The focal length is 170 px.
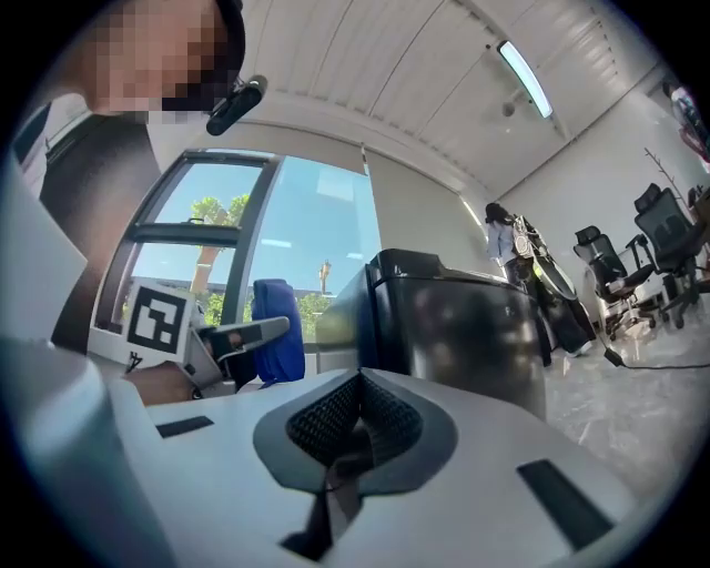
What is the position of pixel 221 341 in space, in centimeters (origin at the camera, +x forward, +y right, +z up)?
(14.4, -14.6, -5.8)

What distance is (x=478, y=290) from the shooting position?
18.1 cm

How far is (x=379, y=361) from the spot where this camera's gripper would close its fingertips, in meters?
0.042

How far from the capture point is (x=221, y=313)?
2.317ft

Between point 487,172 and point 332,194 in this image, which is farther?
point 487,172

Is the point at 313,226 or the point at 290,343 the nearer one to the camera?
the point at 290,343

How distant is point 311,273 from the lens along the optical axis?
3.489 feet

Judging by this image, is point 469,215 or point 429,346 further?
point 469,215

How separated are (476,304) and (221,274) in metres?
1.134

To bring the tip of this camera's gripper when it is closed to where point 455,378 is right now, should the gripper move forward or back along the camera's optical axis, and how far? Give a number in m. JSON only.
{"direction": "forward", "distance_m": 0.029}

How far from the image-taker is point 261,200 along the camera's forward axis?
0.953 m

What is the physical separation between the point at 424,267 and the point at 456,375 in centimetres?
10.8

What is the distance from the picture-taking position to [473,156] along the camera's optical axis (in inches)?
77.98

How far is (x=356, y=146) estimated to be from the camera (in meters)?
1.633

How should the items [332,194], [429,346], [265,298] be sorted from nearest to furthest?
1. [429,346]
2. [265,298]
3. [332,194]

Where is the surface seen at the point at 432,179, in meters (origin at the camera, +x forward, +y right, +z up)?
(2.110, 1.062, 1.574)

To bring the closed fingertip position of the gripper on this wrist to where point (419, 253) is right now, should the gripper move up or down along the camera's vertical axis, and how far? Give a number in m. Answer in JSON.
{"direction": "up", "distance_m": 0.086}

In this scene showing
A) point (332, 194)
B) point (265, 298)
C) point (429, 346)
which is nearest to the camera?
point (429, 346)

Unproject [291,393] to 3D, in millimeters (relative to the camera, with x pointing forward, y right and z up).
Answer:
(74, -35, -55)

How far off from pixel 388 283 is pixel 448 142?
2.971m

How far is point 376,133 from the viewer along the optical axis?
1562mm

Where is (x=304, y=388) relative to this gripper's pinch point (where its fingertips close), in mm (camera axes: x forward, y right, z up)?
(-28, -22, -2)

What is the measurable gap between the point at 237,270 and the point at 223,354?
2.721 feet

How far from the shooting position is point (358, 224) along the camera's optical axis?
139.4 centimetres

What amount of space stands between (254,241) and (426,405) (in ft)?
3.650

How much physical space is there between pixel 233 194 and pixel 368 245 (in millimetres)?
1123

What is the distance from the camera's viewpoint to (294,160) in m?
1.282
